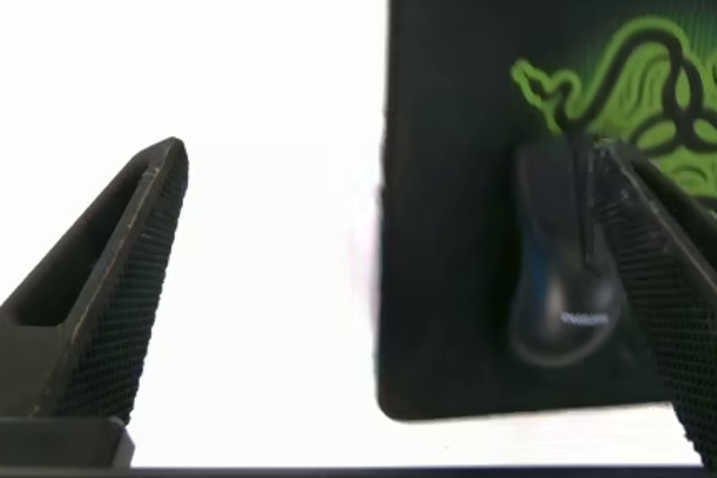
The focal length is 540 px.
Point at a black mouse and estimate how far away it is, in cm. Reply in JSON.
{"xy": [571, 292], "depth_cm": 21.5}
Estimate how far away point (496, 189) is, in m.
0.242
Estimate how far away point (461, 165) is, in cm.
23.8
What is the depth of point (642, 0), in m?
0.235
